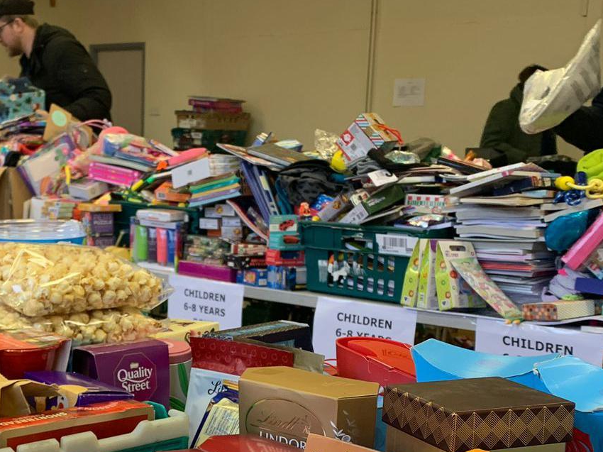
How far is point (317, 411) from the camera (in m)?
1.128
